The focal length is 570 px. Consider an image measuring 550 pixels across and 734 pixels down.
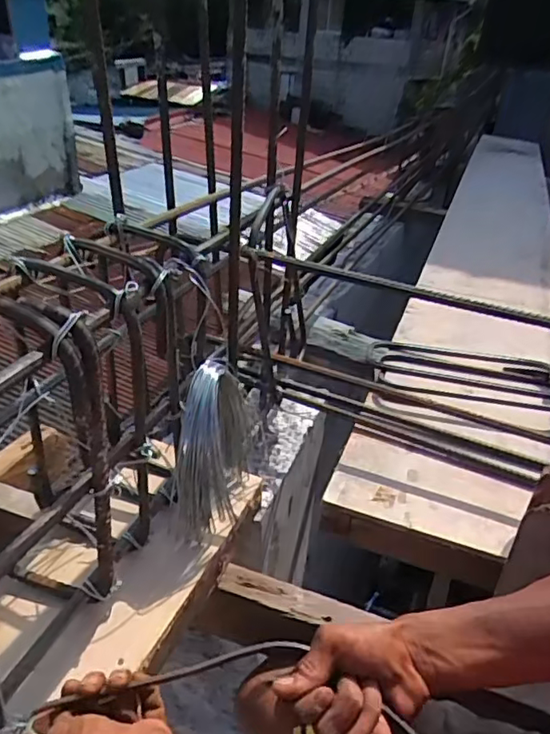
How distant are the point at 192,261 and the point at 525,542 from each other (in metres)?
0.42

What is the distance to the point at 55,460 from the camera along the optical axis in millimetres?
835

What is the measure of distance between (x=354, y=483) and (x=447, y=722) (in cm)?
28.5

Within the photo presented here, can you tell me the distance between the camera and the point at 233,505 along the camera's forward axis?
66.8cm

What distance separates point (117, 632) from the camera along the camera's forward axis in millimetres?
527

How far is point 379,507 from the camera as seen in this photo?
27.00 inches

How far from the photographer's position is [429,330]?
3.553 ft

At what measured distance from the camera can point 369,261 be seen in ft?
5.42

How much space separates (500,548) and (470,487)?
10.1cm

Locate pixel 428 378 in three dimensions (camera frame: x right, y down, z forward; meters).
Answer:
(0.238, 0.018, 0.889)

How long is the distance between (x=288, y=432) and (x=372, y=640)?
517 millimetres

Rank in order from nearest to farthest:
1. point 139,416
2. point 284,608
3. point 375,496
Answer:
point 139,416 < point 284,608 < point 375,496

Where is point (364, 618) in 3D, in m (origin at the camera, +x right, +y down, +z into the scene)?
(0.096, 0.270, 0.614)

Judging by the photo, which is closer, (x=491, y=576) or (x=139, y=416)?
(x=139, y=416)

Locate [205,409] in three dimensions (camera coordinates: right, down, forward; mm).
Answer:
(-72, 44, 591)

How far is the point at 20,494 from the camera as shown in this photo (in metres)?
0.74

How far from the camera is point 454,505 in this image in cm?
69.8

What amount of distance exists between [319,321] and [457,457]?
0.50 meters

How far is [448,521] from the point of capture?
2.218ft

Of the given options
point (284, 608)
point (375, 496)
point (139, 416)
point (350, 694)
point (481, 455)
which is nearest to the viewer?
point (350, 694)

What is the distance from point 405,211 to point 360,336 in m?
0.95

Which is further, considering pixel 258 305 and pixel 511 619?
pixel 258 305

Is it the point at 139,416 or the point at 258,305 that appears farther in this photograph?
the point at 258,305
